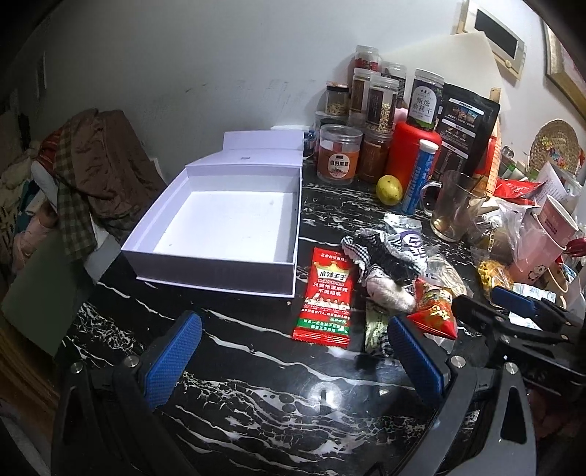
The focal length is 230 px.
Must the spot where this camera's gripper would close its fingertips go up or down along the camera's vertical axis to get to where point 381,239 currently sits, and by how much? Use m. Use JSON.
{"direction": "up", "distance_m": 0.045}

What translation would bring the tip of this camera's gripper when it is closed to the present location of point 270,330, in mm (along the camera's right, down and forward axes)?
(-23, 53, 99)

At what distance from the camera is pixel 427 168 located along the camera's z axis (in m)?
0.309

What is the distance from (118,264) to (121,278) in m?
0.035

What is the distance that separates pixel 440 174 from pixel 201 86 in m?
0.729

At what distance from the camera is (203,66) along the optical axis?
1.612 feet

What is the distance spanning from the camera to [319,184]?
44.5 cm

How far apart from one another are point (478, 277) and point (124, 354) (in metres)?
0.524

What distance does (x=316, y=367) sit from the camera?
20.1 centimetres

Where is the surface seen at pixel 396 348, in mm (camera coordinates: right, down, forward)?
(52, 50, 95)

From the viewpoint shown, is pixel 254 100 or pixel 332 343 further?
pixel 254 100

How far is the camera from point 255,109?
0.582 metres

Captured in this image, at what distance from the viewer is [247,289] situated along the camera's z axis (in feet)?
0.842

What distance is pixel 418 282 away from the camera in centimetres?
21.4

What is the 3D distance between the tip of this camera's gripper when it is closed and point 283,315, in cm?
12.0

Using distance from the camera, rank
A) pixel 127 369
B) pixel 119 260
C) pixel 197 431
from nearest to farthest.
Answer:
pixel 127 369, pixel 197 431, pixel 119 260

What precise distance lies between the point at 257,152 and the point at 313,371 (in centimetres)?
46.8

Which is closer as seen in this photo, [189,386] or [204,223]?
[189,386]

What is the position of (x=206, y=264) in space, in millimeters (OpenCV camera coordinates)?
(-92, 18, 228)

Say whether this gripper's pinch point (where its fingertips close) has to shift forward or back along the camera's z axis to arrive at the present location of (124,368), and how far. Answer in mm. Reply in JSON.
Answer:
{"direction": "back", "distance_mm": 72}

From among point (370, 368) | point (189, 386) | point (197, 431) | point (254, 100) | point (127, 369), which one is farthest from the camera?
point (254, 100)

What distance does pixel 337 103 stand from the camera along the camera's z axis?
1.573 ft

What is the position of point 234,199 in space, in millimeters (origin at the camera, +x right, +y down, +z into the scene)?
(-105, -89, 394)

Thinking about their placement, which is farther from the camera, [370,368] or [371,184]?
[371,184]

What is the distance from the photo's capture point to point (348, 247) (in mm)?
284

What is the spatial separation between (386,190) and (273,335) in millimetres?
310

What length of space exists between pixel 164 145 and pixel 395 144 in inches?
32.69
